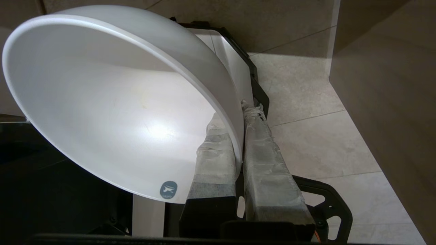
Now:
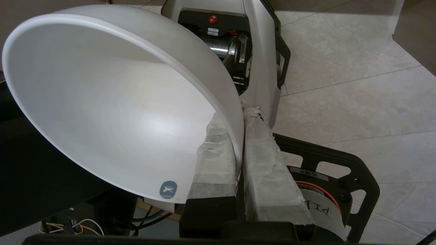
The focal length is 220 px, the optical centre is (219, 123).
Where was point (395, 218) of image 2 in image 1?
out of view
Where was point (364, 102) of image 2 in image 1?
[314, 142]
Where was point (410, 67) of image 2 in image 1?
hidden
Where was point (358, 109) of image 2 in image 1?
[308, 149]
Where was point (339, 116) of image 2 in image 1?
[291, 156]
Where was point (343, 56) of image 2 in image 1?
[287, 96]
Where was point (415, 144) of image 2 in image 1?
[368, 184]
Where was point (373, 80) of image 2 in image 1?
[318, 120]
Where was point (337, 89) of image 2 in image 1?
[286, 128]
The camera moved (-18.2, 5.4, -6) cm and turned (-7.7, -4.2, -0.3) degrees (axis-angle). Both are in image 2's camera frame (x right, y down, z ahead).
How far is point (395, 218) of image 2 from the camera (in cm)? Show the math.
In image 1: out of view, so can't triangulate
Estimated depth: about 135.5 cm
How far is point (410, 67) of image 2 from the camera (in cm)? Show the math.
In image 1: hidden, so can't triangulate
Estimated depth: about 89.3 cm
